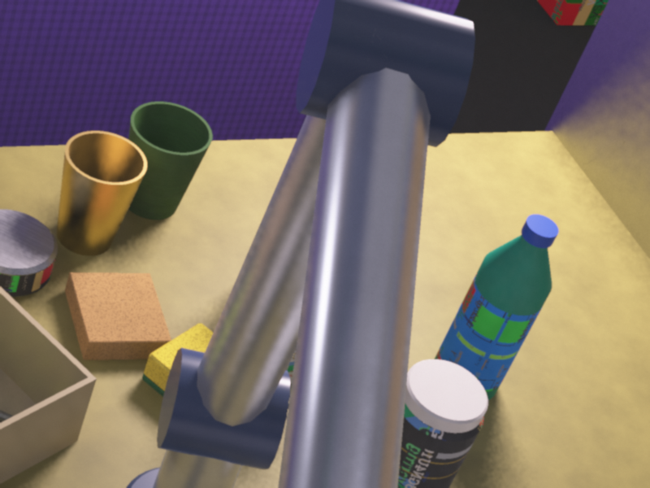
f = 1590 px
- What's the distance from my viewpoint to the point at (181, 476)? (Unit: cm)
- Maybe 117 cm.
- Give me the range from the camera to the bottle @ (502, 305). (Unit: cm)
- Around 141 cm.
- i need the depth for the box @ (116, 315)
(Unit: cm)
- The camera is 139 cm from the box @ (116, 315).
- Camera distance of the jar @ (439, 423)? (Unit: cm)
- It's roughly 129 cm from the lens.
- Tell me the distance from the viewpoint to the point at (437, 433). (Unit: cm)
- Its depth is about 130 cm.
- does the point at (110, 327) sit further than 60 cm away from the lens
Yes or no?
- Yes
